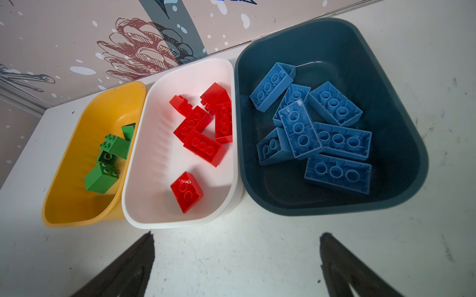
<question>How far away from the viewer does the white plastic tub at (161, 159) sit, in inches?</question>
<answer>Depth: 11.5in.</answer>
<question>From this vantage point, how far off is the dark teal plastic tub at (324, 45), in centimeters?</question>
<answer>The camera is 25.6cm from the dark teal plastic tub at (324, 45).</answer>
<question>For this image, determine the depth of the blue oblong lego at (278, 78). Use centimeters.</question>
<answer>About 24.7cm from the camera.</answer>
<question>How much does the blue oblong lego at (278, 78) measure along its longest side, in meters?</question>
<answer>Best guess, 0.085m.</answer>
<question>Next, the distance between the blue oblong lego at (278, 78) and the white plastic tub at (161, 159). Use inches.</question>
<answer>Just about 9.0in.</answer>
